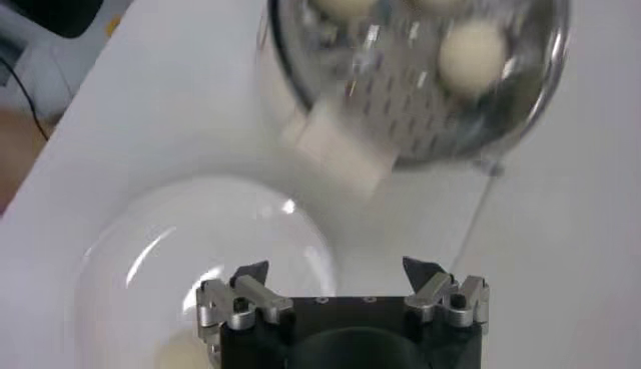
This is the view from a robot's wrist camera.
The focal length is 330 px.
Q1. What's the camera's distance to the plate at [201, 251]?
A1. About 41.8 cm.

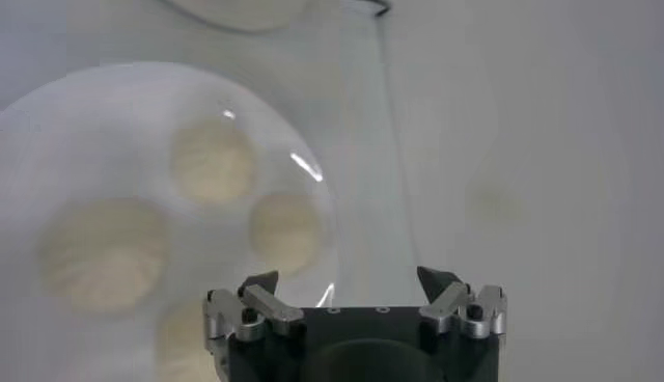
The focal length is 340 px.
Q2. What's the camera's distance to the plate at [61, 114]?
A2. About 24.8 cm.

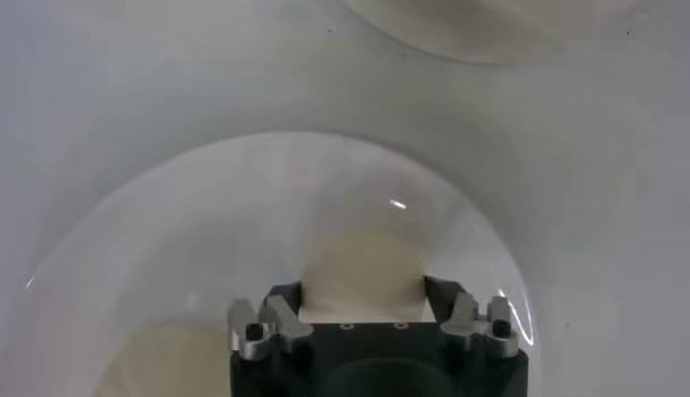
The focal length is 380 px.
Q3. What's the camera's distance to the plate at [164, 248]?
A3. About 20.7 cm.

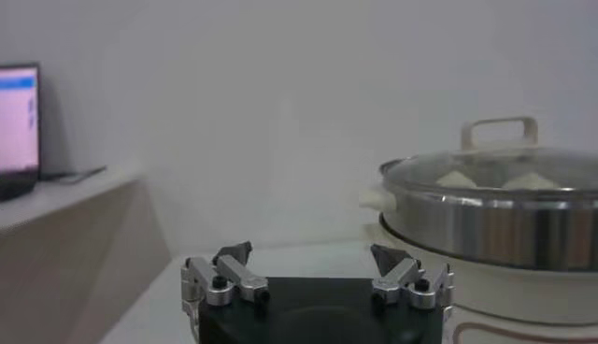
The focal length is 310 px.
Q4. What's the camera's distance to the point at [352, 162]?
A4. About 70.8 cm.

